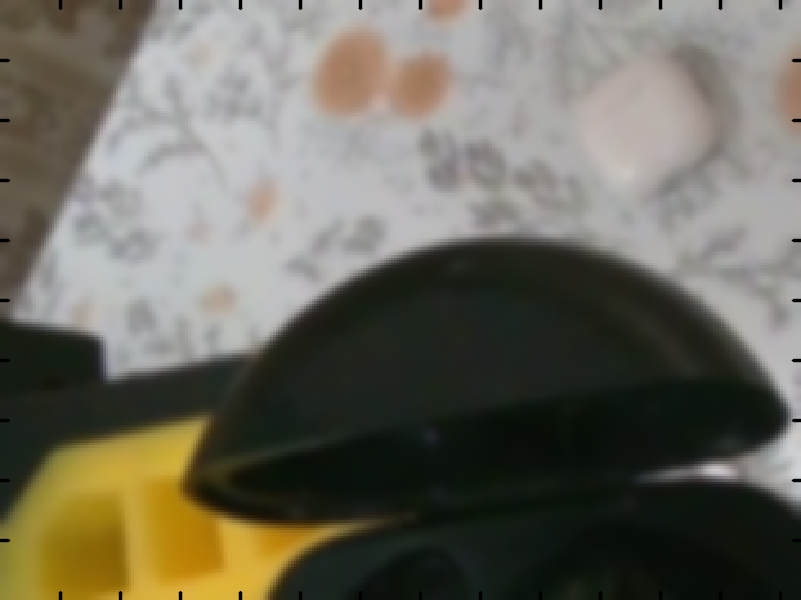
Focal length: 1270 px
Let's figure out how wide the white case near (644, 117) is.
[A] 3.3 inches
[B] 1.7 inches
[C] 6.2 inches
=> B
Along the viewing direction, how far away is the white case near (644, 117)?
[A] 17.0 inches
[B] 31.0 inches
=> A
